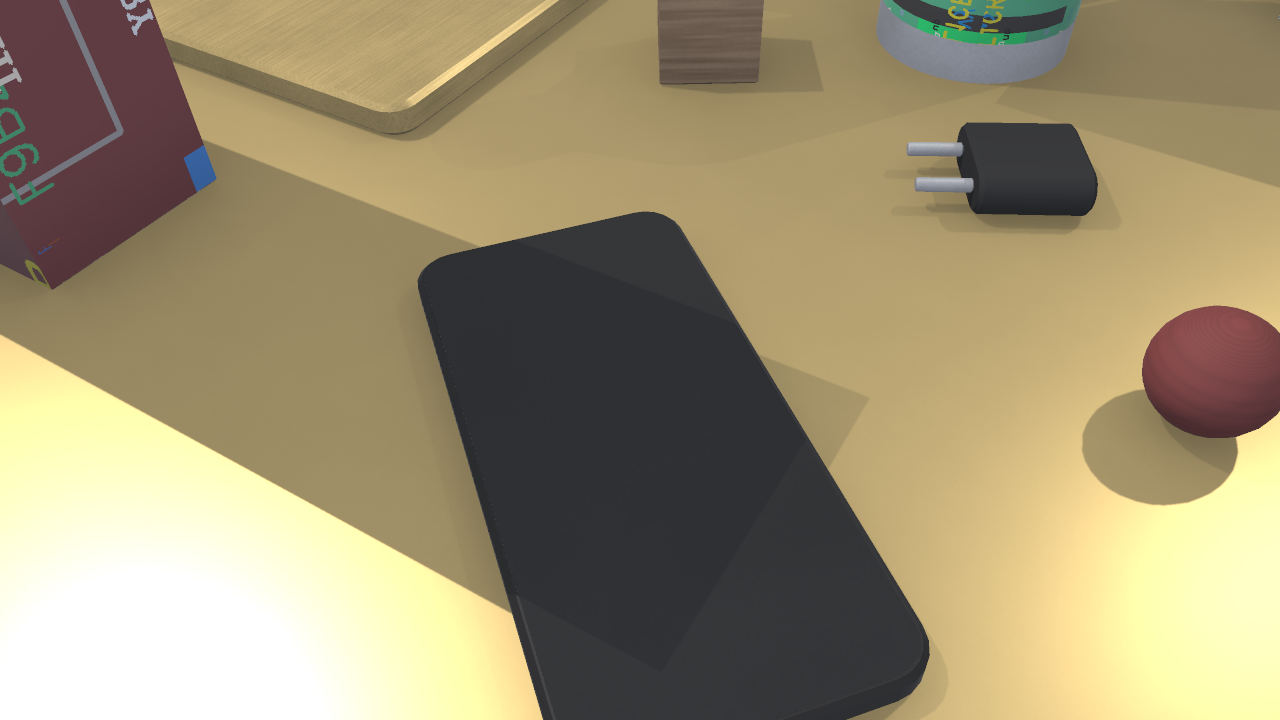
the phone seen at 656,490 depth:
9.0 in.
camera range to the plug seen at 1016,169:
11.8 in.
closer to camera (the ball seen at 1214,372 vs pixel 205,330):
The ball seen at 1214,372.
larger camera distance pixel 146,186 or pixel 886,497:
Pixel 146,186.
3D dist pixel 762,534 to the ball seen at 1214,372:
4.2 in.
